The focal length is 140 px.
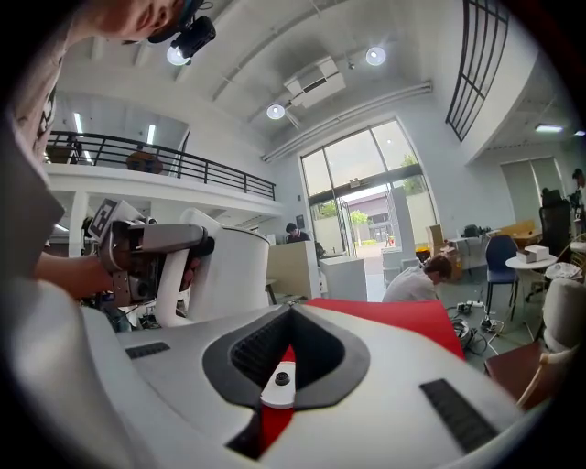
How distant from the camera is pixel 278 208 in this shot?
4.19m

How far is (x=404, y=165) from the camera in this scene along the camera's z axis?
2643mm

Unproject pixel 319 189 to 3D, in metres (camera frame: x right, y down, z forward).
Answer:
(0.775, -1.263, 3.895)

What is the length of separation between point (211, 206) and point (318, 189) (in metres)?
2.85

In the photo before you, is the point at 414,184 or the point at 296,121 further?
the point at 296,121

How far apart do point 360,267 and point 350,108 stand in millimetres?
3802

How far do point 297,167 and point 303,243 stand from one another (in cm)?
328.4

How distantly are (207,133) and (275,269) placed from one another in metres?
3.76

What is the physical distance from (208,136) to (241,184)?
1575 mm

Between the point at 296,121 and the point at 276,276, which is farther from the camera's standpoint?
the point at 296,121

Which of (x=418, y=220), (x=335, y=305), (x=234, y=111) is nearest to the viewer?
(x=335, y=305)

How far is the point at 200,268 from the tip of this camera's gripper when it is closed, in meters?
0.16

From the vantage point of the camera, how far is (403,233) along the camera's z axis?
6.626 ft

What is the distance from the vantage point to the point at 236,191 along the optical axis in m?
3.08

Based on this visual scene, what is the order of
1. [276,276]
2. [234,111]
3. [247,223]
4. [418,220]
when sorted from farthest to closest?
1. [247,223]
2. [234,111]
3. [418,220]
4. [276,276]

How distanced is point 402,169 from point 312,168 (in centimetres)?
249.2

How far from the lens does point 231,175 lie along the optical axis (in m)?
3.14

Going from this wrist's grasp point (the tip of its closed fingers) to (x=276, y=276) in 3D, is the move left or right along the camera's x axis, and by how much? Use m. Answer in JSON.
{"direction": "left", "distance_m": 0.202}

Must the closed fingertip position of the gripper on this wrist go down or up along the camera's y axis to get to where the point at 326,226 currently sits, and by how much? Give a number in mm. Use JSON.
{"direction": "up", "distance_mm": 210}

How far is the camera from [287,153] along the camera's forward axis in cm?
408.3

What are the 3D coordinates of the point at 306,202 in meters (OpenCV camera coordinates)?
(0.394, -0.848, 3.909)

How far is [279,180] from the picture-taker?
437.6cm

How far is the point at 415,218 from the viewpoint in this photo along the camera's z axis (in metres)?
2.61

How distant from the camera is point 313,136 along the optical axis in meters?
3.55

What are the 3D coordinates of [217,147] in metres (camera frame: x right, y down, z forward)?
(-1.936, -2.177, 2.977)

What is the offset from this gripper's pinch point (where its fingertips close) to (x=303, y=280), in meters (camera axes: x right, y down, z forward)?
(0.132, 0.501, 1.416)
